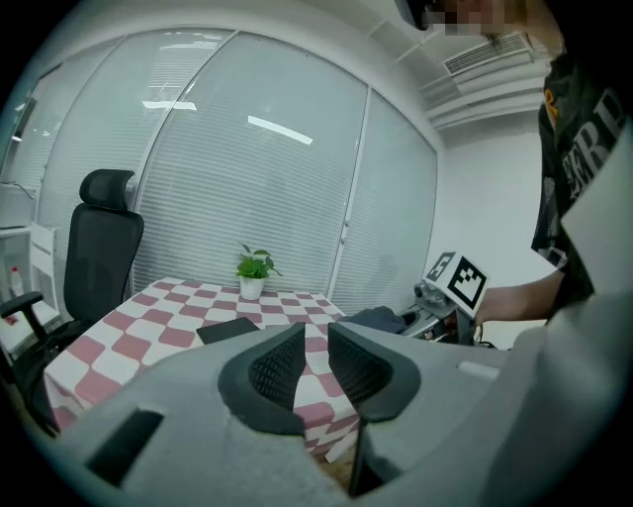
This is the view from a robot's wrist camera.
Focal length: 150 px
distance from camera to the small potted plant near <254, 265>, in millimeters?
The z-distance from the camera to the small potted plant near <254, 265> is 581 millimeters.
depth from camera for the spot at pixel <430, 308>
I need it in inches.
The distance from the camera to the spot at pixel <430, 308> is 6.9 inches.
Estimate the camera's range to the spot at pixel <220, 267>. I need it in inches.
In camera coordinates, the spot at pixel <220, 267> has a depth of 24.7 inches.
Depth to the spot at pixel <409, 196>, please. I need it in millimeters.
The range from the camera to the spot at pixel <409, 196> is 1095 millimeters.
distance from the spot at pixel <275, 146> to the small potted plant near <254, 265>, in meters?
Taking depth into account, the spot at pixel <275, 146> and the small potted plant near <254, 265> are 0.596 meters apart.
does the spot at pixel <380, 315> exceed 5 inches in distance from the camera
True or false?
true
